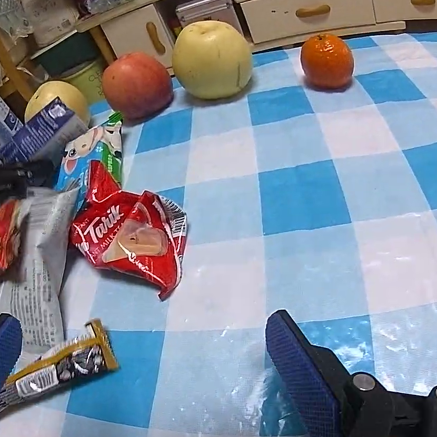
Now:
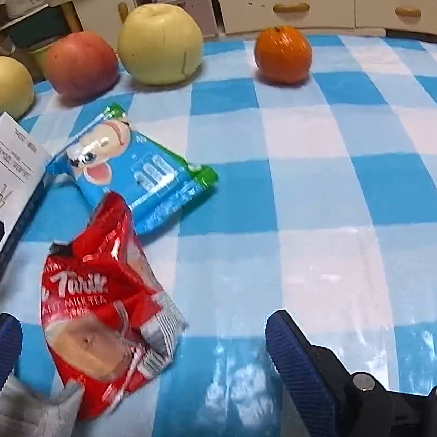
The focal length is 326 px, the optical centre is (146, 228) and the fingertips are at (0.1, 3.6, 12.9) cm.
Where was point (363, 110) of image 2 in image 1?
[406, 105]
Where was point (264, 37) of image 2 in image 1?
[308, 45]
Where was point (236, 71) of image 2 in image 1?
[285, 80]
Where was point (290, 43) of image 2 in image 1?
[334, 50]
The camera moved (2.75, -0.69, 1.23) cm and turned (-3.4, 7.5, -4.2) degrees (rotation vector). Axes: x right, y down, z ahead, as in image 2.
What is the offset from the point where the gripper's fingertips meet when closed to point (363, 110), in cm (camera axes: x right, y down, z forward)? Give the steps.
In image 1: (406, 105)
Lens distortion: too large to triangulate
Depth by eye: about 19.7 cm
Right of the camera: about 16.7 cm
Down from the camera: about -9.0 cm
From the fingertips = (right, down, depth) - fingertips = (16.7, -9.0, 19.7) - (0.1, 3.6, 12.9) = (16.6, -12.6, 6.8) cm
If I closed now, would that point be between the fingertips? no
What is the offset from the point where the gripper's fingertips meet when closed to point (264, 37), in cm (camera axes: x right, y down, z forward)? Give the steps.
In image 1: (308, 45)
Lens distortion: too large to triangulate
Depth by eye: about 22.3 cm
Right of the camera: about 9.8 cm
Down from the camera: about -15.8 cm
From the fingertips = (right, down, depth) - fingertips = (9.8, -15.8, 22.3) - (0.1, 3.6, 12.9) = (9.7, -19.4, 9.4) cm
If I closed now, would that point be between the fingertips? no
